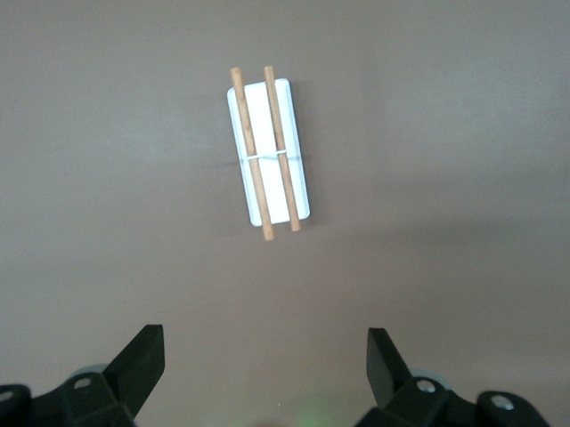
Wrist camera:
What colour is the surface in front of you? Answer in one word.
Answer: Grey
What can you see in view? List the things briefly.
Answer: Two wooden sticks, a white rectangular object, black gripper fingers
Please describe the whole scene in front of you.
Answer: A white rectangular object with rounded corners lies on a plain, greyish surface, with two light wooden sticks lying lengthwise across it. My two black gripper fingers are visible at the bottom left and bottom right. Nothing else is clearly visible on the surface.
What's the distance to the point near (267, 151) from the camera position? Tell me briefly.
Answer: About 597 millimetres from the camera.
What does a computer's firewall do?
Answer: Filters network traffic
